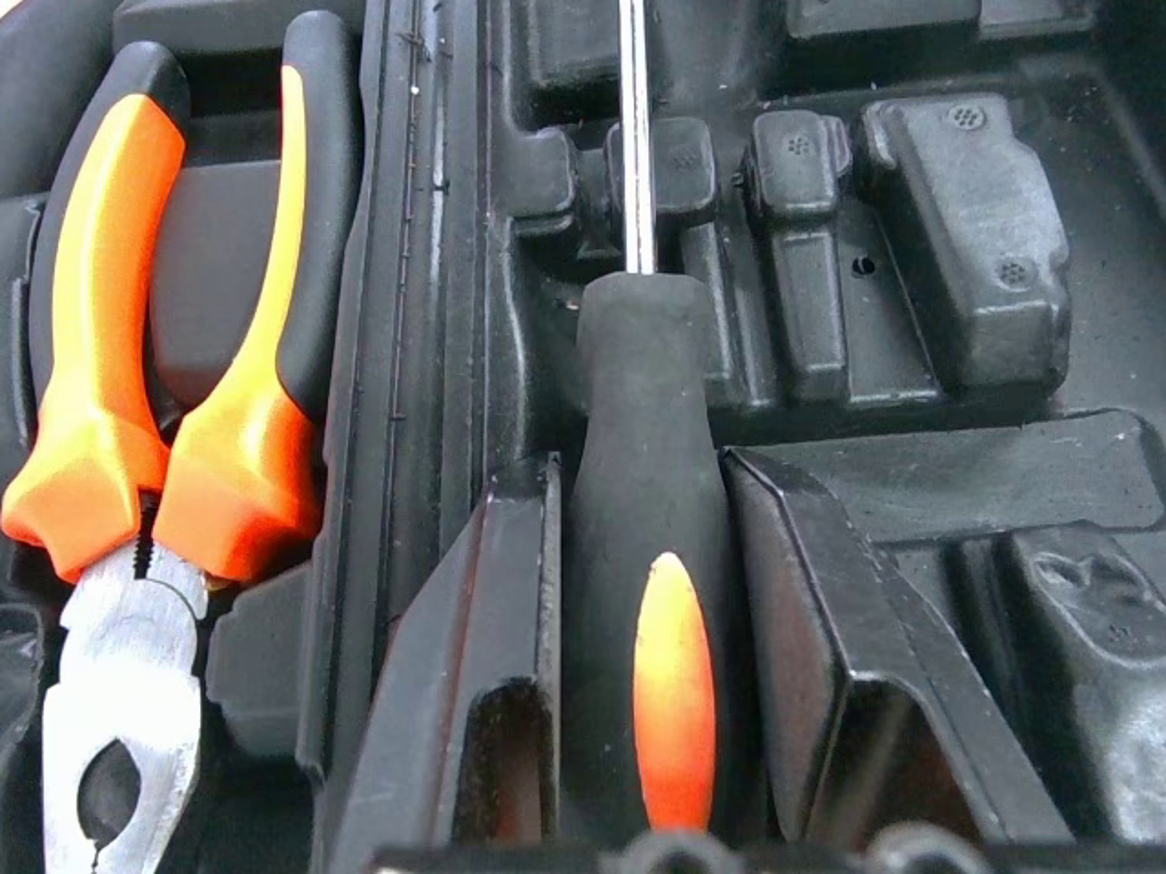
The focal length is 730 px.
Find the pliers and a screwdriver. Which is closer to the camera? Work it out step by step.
Pliers: at (130, 401), depth ≈ 10.8 cm
Screwdriver: at (627, 456), depth ≈ 8.2 cm
Comparison: 8.2 < 10.8
Answer: screwdriver
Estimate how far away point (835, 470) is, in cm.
10.6
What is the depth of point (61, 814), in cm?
8.7
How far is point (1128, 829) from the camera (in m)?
0.07
